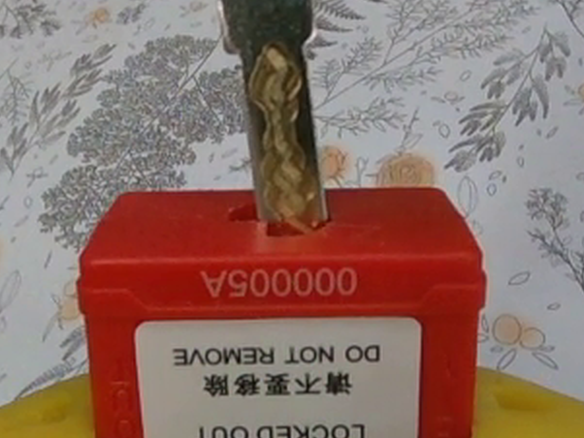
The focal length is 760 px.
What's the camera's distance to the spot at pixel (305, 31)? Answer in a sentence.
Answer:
The scene depth at the spot at pixel (305, 31) is 7.5 cm.
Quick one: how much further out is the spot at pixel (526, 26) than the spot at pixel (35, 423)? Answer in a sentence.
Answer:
Seen from the camera, the spot at pixel (526, 26) lies further off than the spot at pixel (35, 423) by about 32.9 cm.
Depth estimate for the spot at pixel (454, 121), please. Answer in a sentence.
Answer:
Along the camera's viewing axis, the spot at pixel (454, 121) is 37.9 cm out.
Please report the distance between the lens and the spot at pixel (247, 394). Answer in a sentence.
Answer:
From the viewpoint of this photo, the spot at pixel (247, 394) is 7.7 cm away.
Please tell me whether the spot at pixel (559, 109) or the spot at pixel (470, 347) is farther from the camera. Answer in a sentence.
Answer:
Between the spot at pixel (470, 347) and the spot at pixel (559, 109), the one that lies farther from the camera is the spot at pixel (559, 109).
